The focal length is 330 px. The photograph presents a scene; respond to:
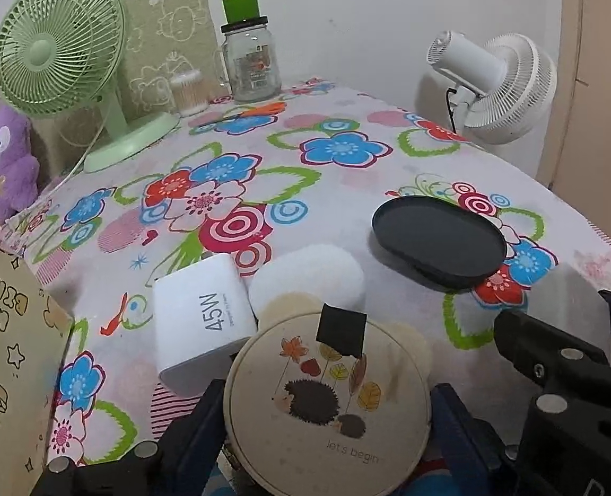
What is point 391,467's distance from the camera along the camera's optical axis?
0.087m

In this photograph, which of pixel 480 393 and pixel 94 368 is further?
pixel 94 368

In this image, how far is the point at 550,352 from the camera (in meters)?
0.074

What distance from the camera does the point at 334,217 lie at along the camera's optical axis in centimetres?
21.1

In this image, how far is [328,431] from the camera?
0.309 feet

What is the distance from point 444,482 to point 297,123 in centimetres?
36.4

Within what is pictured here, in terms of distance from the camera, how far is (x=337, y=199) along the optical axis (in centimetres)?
22.7

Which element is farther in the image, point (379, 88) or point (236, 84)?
point (379, 88)

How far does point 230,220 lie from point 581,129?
1.179 meters

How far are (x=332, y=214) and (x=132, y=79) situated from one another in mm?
538

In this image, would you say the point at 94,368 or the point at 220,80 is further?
the point at 220,80

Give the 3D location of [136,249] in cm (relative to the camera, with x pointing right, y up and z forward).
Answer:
(-13.0, 0.3, 22.7)

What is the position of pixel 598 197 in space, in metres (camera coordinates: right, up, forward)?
(1.002, 0.231, 0.787)

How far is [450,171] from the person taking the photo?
0.789 ft

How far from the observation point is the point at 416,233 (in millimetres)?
162

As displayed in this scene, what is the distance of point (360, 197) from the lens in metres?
0.225

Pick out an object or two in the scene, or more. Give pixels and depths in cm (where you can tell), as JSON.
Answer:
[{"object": "white case", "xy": [307, 276], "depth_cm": 14.9}, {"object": "green fan", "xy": [60, 49]}]

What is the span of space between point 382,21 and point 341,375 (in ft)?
2.471
